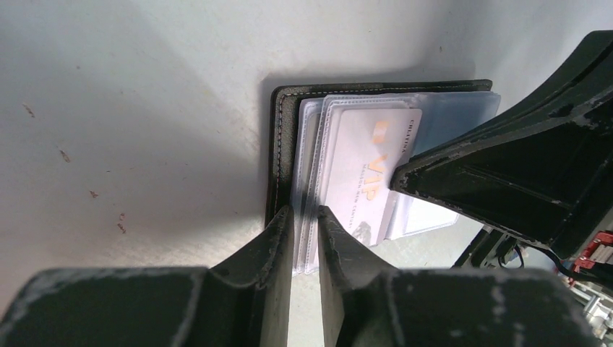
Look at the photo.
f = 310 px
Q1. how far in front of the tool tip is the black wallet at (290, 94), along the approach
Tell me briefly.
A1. The black wallet at (290, 94): 2.4 cm.

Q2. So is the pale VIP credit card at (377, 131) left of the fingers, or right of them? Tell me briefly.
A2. Right, as far as I can tell.

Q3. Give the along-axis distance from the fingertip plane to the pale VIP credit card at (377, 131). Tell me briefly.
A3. 3.4 cm ahead.

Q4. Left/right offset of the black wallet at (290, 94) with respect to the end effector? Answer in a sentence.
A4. That's 0.6 cm left.

